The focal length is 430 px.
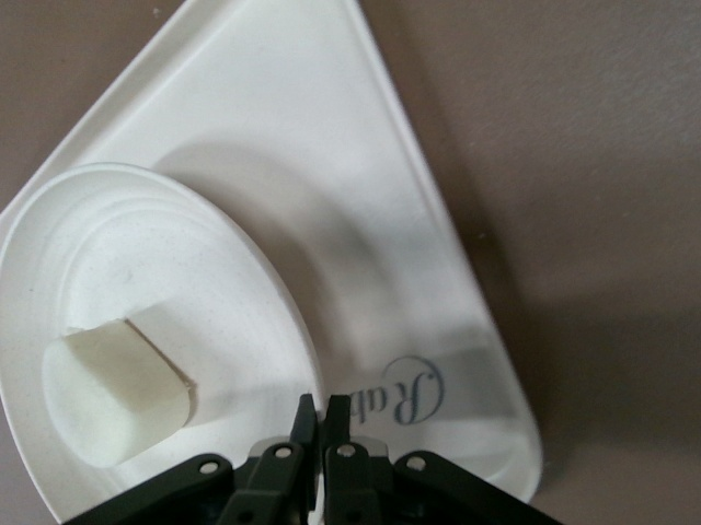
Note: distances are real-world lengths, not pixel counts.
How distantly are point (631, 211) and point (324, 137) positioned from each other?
102 mm

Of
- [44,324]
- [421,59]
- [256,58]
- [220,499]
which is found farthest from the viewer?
[44,324]

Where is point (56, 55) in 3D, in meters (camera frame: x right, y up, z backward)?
(-0.161, 0.114, -0.228)

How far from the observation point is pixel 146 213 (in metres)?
0.184

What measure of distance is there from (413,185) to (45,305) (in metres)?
0.204

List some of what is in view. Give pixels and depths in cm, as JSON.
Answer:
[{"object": "bun", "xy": [114, 392], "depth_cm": 17.8}]

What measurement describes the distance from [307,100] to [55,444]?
221 millimetres

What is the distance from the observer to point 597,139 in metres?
0.118

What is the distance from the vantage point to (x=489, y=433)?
0.495ft

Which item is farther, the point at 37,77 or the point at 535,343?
the point at 37,77

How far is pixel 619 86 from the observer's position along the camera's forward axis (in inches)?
4.46

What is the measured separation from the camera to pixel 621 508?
0.450 ft

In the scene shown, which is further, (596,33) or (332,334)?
(332,334)

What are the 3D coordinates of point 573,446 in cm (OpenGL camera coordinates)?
(7.4, -6.1, -14.0)

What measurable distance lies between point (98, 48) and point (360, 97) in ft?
0.508

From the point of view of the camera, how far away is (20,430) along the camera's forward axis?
22.2 centimetres

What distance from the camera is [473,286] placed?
143mm

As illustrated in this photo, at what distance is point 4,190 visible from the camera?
0.288m
